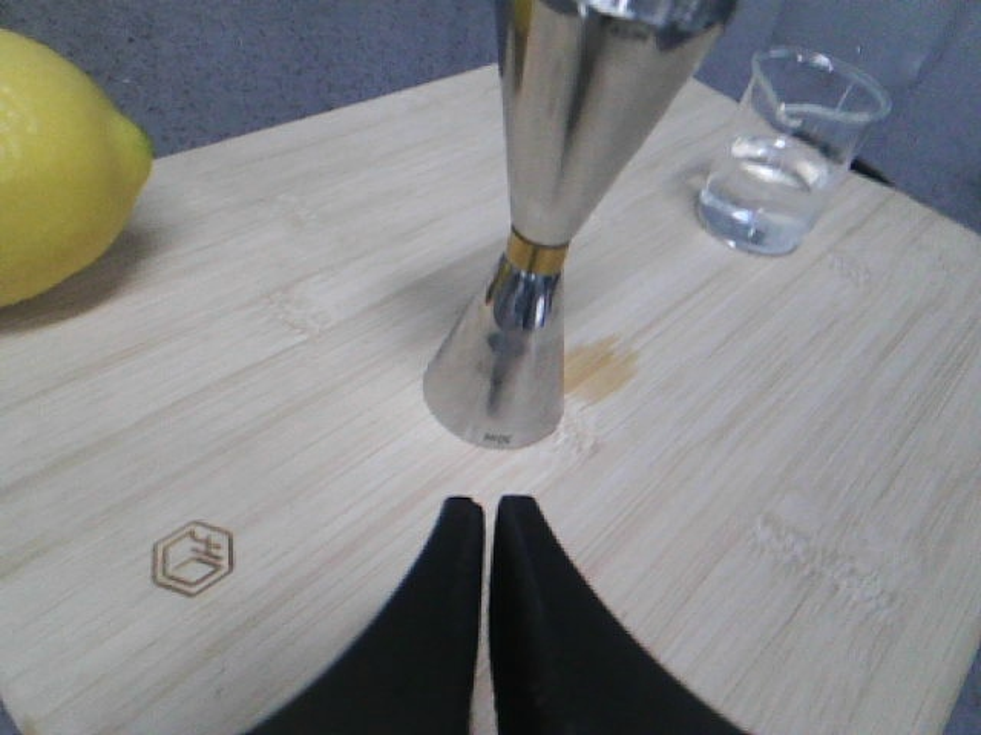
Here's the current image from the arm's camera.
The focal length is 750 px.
If something is placed just left of the jigger at (593, 69) in the picture, is it on the side of the jigger at (593, 69) that faces the lemon at (77, 161)? Answer: yes
When adding a border on one side to centre the lemon at (77, 161), which side is left without a border, left or right? Answer: right
